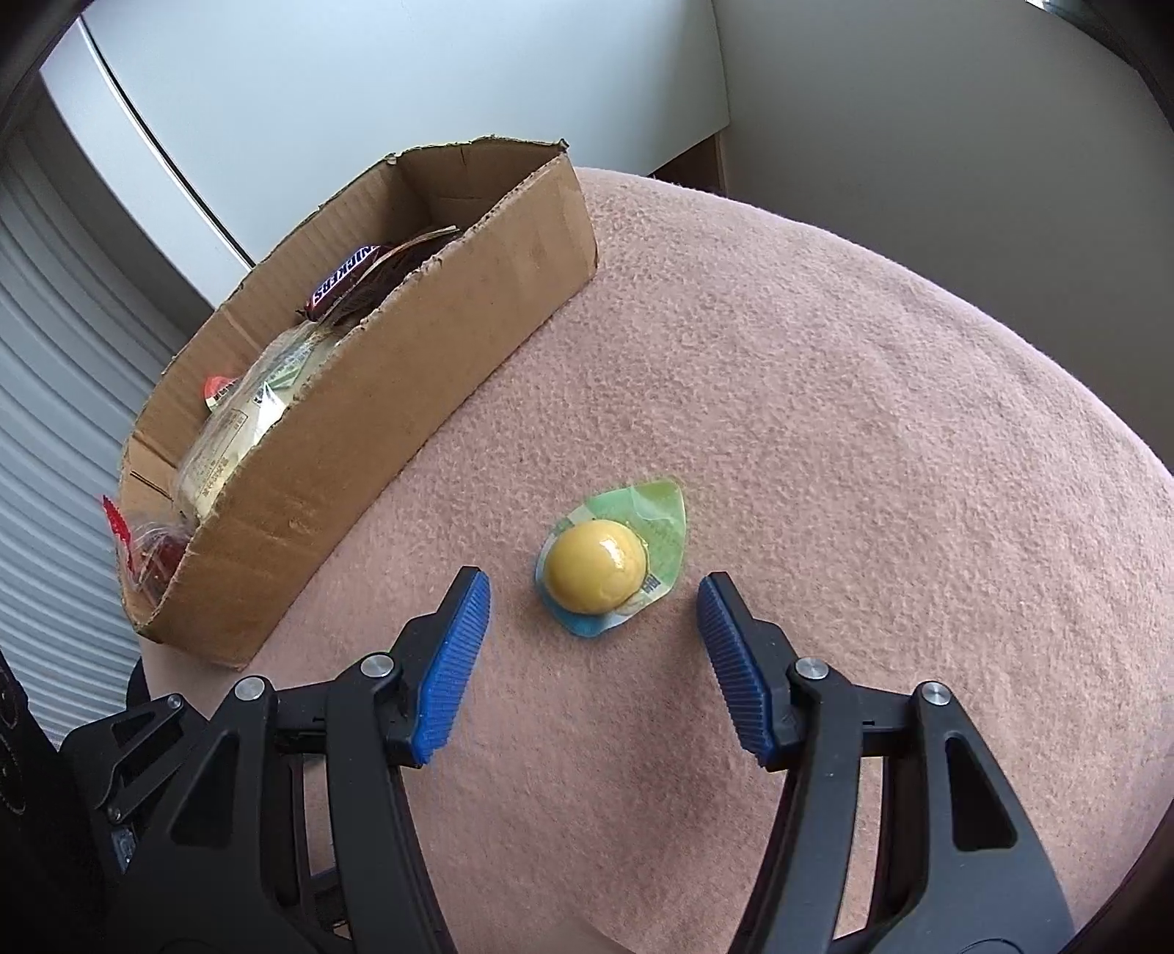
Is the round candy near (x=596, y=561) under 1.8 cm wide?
no

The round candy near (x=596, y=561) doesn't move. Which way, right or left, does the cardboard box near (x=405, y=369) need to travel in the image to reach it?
right

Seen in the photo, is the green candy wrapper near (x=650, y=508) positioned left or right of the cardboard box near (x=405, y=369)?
right

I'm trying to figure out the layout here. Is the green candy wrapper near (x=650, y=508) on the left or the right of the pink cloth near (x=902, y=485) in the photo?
left

